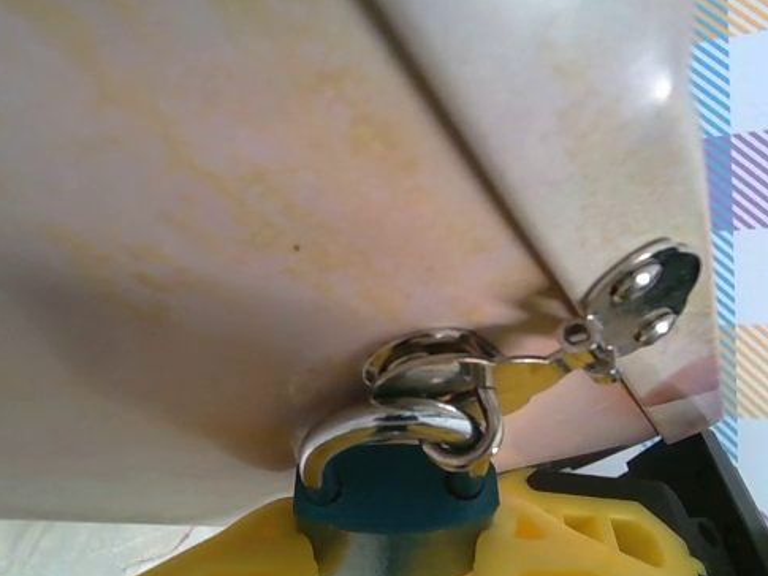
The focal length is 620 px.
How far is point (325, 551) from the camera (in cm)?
7.4
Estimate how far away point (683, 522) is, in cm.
13.6
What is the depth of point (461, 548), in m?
0.075
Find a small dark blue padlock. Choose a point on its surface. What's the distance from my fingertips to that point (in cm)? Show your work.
Where the fingertips would meet: at (396, 539), depth ≈ 9.3 cm
Small dark blue padlock: at (391, 522), depth ≈ 7.5 cm
Ahead = object depth − fingertip depth = 7.5 − 9.3 = -1.8 cm
Right of the fingertips ≈ -0.1 cm
Down from the fingertips ≈ -0.9 cm
Distance = √(ahead² + right² + down²) = √((-1.8)² + (-0.1)² + (-0.9)²) = 2.0 cm
